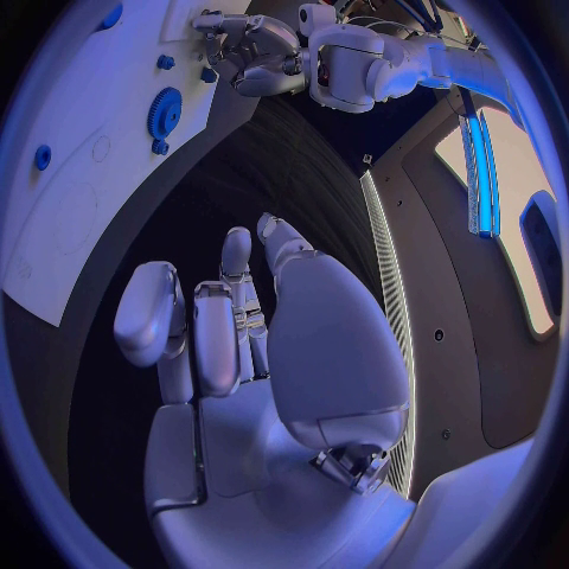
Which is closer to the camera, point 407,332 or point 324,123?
point 407,332

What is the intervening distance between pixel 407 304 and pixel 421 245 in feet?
1.730

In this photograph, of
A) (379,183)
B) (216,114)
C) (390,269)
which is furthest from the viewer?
(379,183)

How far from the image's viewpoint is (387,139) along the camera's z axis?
1.983 m

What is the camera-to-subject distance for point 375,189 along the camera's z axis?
211.5cm

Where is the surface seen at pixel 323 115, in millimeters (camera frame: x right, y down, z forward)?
(724, -2267, 2048)

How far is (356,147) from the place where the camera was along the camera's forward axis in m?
2.227

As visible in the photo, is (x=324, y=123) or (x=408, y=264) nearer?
(x=408, y=264)

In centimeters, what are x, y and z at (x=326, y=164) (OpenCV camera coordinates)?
(56.2, -115.8, 166.6)

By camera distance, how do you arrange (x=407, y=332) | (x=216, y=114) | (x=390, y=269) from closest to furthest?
1. (x=216, y=114)
2. (x=407, y=332)
3. (x=390, y=269)

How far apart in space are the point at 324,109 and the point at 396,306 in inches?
102.83

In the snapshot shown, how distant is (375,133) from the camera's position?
78.89 inches

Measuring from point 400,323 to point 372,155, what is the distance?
8.060 ft

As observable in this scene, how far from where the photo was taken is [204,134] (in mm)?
297

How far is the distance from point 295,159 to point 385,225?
133.2 centimetres

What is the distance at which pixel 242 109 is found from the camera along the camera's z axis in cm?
41.6

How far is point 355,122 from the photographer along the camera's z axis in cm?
200.9

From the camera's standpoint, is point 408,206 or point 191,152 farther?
point 408,206

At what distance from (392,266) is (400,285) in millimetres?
214

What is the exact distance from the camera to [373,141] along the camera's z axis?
2094 millimetres

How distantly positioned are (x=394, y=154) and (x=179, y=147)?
3093 millimetres

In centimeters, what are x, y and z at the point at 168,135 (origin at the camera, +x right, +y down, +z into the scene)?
(-17.5, -18.8, 17.4)

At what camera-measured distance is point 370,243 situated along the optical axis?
1626mm
